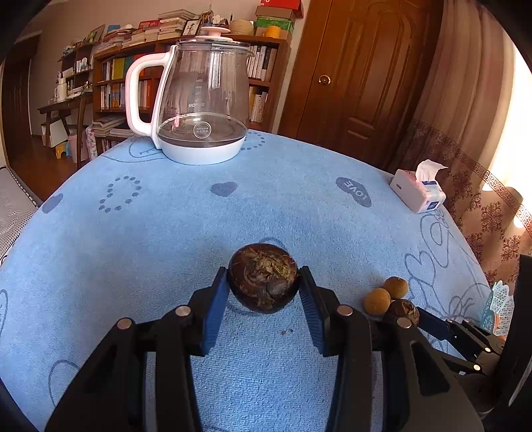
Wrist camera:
For a person standing where the camera is and facing the same way, which hand, left or right, is farther from the tissue box near (422, 197)?
A. right B. left
Answer: B
Splitting the image down the middle, would the right piece hold less or more of the tissue box near (422, 197) than the left piece?
A. more B. less
Answer: A
